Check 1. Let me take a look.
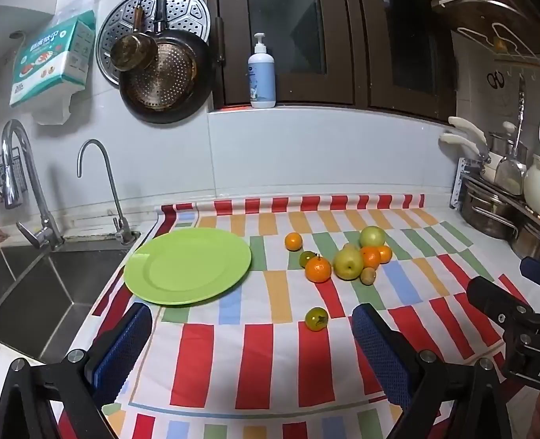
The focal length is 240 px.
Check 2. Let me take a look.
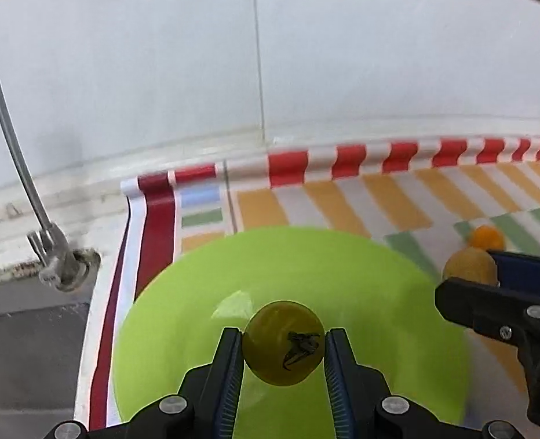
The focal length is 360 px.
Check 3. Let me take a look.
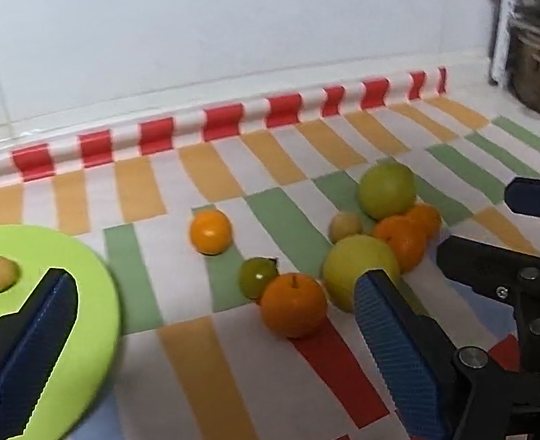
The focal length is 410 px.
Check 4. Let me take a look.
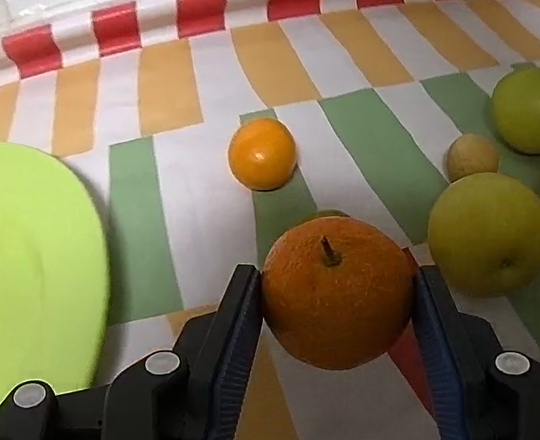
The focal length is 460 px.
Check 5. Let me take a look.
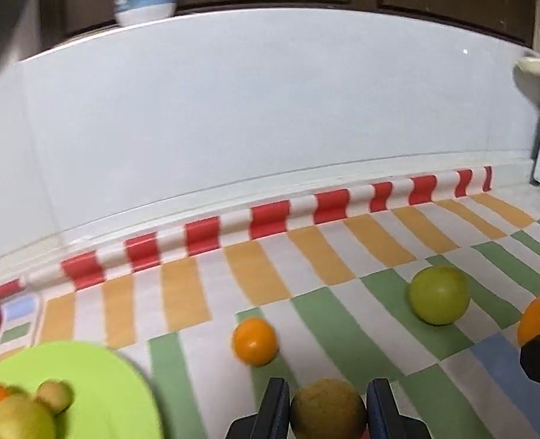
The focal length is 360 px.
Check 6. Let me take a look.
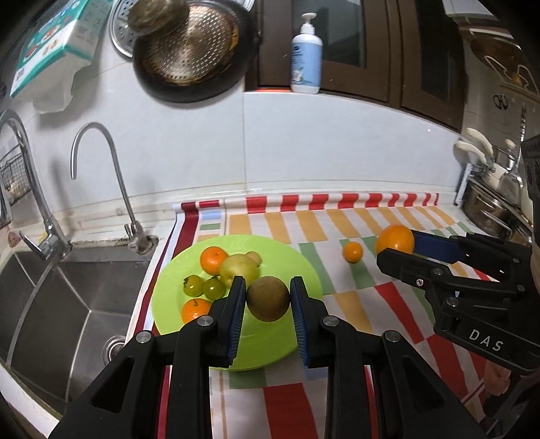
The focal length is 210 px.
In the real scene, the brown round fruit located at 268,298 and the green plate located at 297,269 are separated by 7.1 in, point to point.
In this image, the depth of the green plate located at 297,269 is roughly 11.3 in.
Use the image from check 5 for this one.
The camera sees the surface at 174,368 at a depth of 9.8 in.
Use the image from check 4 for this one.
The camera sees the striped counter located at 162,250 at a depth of 8.2 in.
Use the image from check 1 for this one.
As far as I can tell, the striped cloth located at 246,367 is 9.1 in from the camera.
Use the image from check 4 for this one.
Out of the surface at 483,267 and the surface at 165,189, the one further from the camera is the surface at 165,189.
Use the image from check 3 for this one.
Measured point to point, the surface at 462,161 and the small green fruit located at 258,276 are 11.4 in apart.
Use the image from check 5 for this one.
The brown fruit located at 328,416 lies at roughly 4.0 in from the camera.
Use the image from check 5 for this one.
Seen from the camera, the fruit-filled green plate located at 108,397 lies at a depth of 8.5 in.
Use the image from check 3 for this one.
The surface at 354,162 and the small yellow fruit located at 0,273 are 13.5 in apart.
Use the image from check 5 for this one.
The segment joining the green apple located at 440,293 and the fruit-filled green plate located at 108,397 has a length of 10.1 in.
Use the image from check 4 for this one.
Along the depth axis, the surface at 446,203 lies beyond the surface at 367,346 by 2.5 in.
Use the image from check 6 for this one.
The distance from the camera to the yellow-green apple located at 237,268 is 9.7 in.
